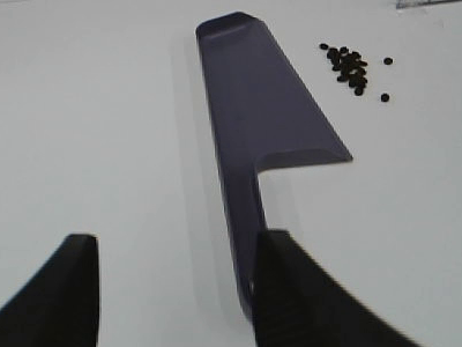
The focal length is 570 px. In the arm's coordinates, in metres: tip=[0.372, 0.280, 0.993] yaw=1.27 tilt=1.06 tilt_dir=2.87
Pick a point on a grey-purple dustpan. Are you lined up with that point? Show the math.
Grey-purple dustpan: pixel (261, 96)
Spot straight below the gripper: below the image
Gap right in the image ≈ 0.063 m
Gap up in the image ≈ 0.232 m
Image right, in the arm's axes = (cos(yaw), sin(yaw)) = (cos(1.27), sin(1.27)) = (0.296, 0.955)
Image up, in the arm's axes = (-sin(yaw), cos(yaw)) = (-0.955, 0.296)
Move = gap right * image right + gap up * image up = 0.063 * (0.296, 0.955) + 0.232 * (-0.955, 0.296) = (-0.203, 0.129) m
New position = tip + move = (0.372, 0.280) + (-0.203, 0.129) = (0.169, 0.409) m
Distance to move = sqrt((-0.203)^2 + 0.129^2) = 0.241 m
Lined up (within 0.02 m)? 0.241 >= 0.02, so no
